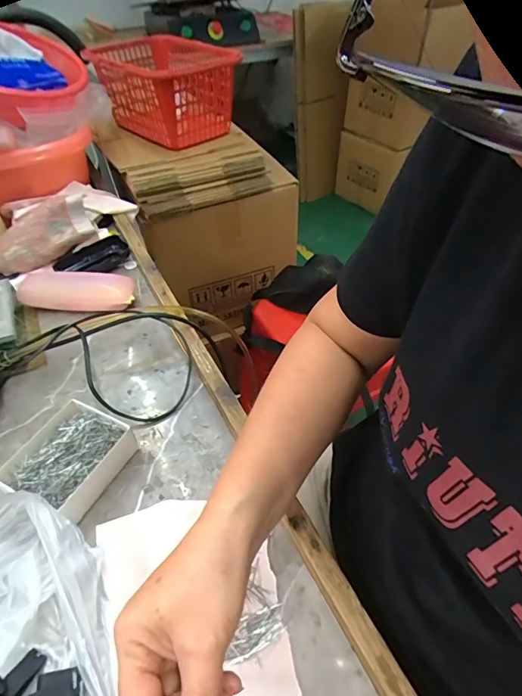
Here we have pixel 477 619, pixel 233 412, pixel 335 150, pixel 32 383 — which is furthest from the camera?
pixel 335 150

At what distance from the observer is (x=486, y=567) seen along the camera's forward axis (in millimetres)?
234

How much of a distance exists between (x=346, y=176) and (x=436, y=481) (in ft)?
6.186

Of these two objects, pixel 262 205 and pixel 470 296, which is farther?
pixel 262 205

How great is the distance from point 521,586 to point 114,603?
11.62 inches

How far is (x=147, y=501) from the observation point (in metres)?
0.408

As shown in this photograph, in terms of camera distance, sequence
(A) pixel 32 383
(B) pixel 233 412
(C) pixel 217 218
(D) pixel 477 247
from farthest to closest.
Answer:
(C) pixel 217 218 → (A) pixel 32 383 → (B) pixel 233 412 → (D) pixel 477 247

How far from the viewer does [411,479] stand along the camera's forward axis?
273mm

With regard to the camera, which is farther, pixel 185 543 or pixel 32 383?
pixel 32 383

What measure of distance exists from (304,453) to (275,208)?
633 mm

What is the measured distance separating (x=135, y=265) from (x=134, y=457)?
33.2cm

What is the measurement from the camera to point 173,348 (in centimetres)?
54.9

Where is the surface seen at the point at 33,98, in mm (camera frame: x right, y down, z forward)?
(-317, -348, 603)

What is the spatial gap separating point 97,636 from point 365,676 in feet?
0.646

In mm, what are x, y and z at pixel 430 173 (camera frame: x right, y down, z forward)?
(98, -101, 250)

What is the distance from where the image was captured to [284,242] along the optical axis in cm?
91.1

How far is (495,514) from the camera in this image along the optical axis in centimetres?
23.0

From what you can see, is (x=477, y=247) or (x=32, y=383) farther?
(x=32, y=383)

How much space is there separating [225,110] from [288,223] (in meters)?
0.239

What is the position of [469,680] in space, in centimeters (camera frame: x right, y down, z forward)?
(13.6, 21.7, 28.3)

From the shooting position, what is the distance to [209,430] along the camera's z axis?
0.460m

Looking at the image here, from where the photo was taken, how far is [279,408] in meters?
0.335

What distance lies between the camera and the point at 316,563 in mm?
346
